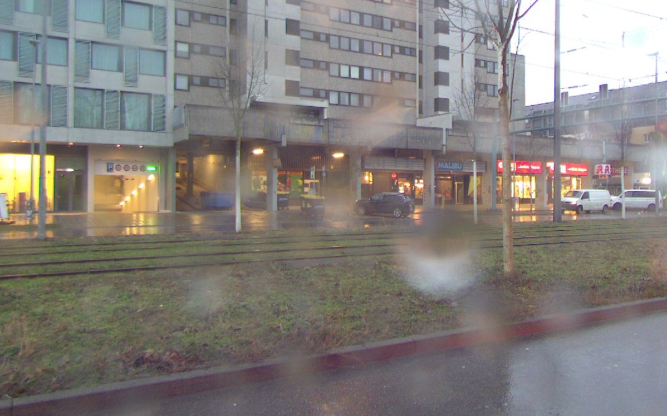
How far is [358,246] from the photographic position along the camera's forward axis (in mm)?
11842

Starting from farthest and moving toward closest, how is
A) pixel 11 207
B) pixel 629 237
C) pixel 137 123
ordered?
pixel 137 123 → pixel 11 207 → pixel 629 237

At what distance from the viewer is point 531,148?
51.4 meters

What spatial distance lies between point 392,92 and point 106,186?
3068 centimetres

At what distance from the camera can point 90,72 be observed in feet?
111

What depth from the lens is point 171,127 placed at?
36.1 metres

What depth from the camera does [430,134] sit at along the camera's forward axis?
148 feet

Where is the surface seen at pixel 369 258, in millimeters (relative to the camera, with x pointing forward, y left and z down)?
(9408, -620, 826)

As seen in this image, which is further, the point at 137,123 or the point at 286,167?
the point at 286,167

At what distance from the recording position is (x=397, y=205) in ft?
122

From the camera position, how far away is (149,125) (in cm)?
3577

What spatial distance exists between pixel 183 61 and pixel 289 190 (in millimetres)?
14483

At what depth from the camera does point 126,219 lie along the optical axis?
3749 centimetres

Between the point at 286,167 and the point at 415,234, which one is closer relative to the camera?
the point at 415,234

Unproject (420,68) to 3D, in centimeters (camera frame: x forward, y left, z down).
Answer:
(6086, -979, -1517)

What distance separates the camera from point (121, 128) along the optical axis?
3474 centimetres

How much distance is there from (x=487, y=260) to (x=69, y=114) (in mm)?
30798

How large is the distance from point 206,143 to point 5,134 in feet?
53.6

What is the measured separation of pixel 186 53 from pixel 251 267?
4368 centimetres

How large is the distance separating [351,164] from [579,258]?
34.8 metres

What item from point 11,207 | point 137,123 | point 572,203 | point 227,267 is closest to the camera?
point 227,267

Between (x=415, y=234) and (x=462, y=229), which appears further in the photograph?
(x=462, y=229)

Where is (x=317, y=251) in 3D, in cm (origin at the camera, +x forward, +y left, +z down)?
(1049, 31, 79)
